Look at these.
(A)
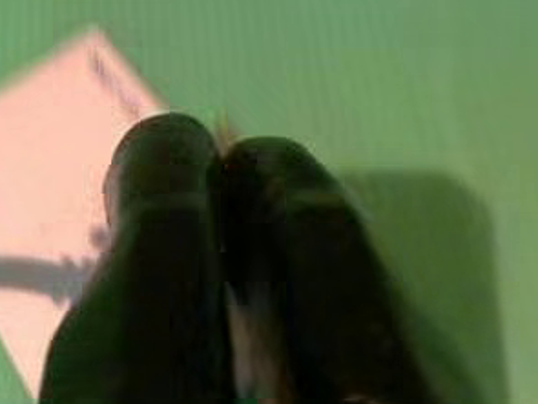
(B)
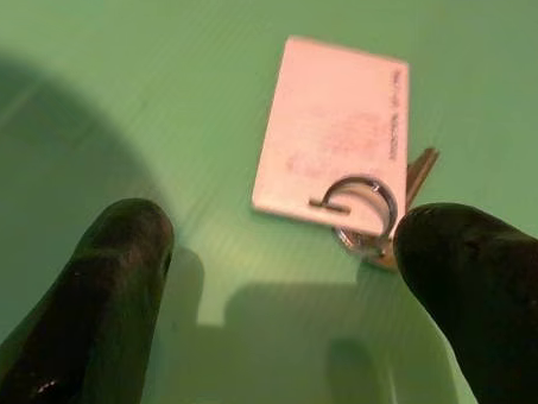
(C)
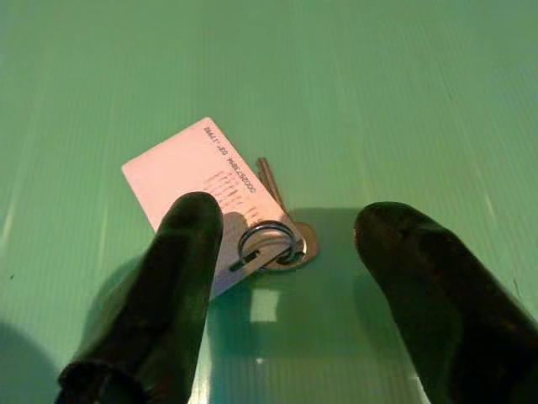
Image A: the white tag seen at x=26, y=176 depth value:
14.3 centimeters.
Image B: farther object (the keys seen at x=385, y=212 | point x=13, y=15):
Point x=13, y=15.
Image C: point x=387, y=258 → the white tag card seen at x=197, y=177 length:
8.6 centimeters.
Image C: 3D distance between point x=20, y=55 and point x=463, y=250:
23.2 centimeters.
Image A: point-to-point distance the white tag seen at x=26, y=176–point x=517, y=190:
9.4 centimeters.
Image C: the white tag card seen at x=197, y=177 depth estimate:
14.4 centimeters.
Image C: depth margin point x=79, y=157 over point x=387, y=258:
6.9 centimeters.
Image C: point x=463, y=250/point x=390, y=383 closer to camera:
Point x=463, y=250.
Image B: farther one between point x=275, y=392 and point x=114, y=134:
Point x=114, y=134.
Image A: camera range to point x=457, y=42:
15.8 centimeters.
